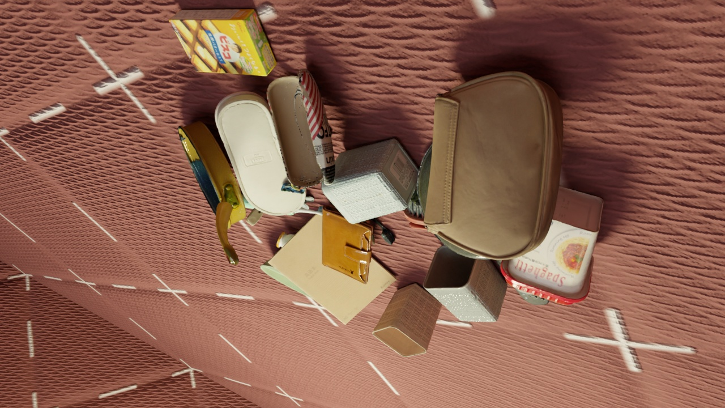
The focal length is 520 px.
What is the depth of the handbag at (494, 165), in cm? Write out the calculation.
Edges: (497, 72), (497, 260)
True size ~ 21.5 cm
Apparent size = 260 - 72 = 188 px
Distance = focal length * true size / apparent size = 520 * 21.5 / 188 = 59.5 cm
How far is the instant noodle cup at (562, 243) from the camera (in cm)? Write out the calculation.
Edges: (574, 190), (543, 303)
True size ~ 15.6 cm
Apparent size = sqrt((574 - 543)**2 + (303 - 190)**2) = 117 px
Distance = focal length * true size / apparent size = 520 * 15.6 / 117 = 69.3 cm
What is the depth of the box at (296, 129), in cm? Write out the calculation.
Edges: (288, 75), (316, 185)
True size ~ 15.9 cm
Apparent size = sqrt((316 - 288)**2 + (185 - 75)**2) = 114 px
Distance = focal length * true size / apparent size = 520 * 15.9 / 114 = 72.5 cm
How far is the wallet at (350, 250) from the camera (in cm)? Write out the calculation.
Edges: (323, 208), (365, 283)
True size ~ 15.6 cm
Apparent size = sqrt((365 - 323)**2 + (283 - 208)**2) = 86 px
Distance = focal length * true size / apparent size = 520 * 15.6 / 86 = 94.3 cm
